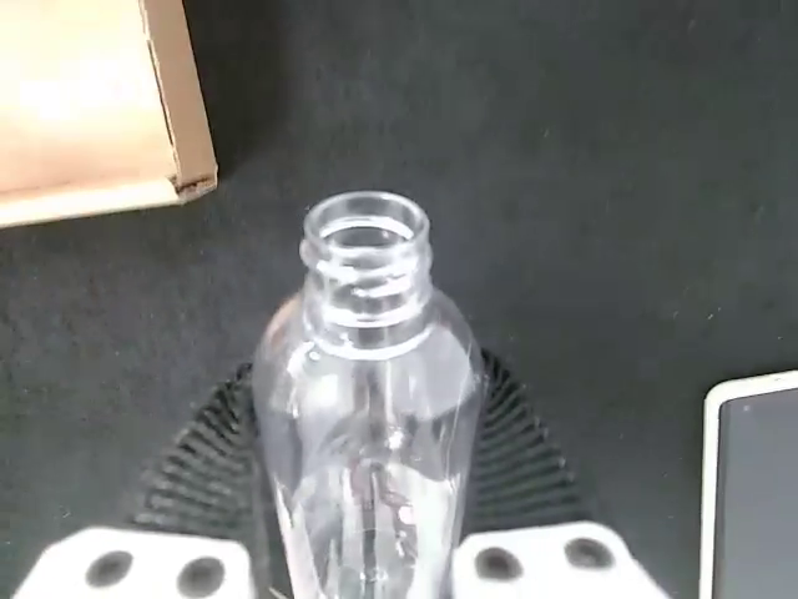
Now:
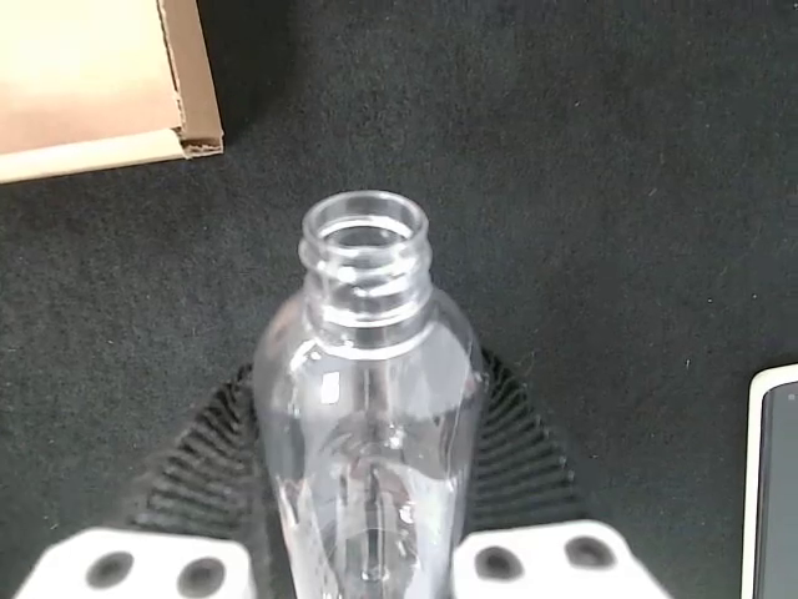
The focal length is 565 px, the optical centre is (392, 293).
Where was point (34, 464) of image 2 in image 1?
[49, 464]
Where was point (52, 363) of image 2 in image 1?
[65, 373]
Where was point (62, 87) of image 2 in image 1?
[69, 123]
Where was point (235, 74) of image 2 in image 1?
[227, 108]
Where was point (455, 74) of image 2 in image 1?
[433, 106]
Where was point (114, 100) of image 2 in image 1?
[116, 134]
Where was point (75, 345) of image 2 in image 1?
[85, 356]
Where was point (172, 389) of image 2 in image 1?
[175, 396]
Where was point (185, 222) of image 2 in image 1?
[183, 244]
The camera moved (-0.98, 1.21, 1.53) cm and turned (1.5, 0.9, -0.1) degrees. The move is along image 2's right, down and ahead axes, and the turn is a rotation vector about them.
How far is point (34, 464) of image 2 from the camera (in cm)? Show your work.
Match in image 1: (49, 464)
Lens distortion: small
Without the rotation = (49, 464) rotated by (-1.5, -0.9, 0.1) degrees = (33, 481)
Parallax in y = 481 - 464 = 17 px
Pixels from centre = 481 - 293 = 188 px
Depth = (focal length · move down - pixels from centre · move ahead) / parallax = (565 · 1.21 - 188 · 1.53) / 17 = (683.65 - 287.64) / 17 = 396.01 / 17 = 23.3 cm
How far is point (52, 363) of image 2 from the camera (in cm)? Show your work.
Match in image 1: (65, 373)
Lens distortion: small
Without the rotation = (65, 373) rotated by (-1.5, -0.9, 0.1) degrees = (52, 388)
Parallax in y = 388 - 363 = 25 px
Pixels from centre = 388 - 293 = 95 px
Depth = (focal length · move down - pixels from centre · move ahead) / parallax = (565 · 1.21 - 95 · 1.53) / 25 = (683.65 - 145.35) / 25 = 538.3 / 25 = 21.5 cm
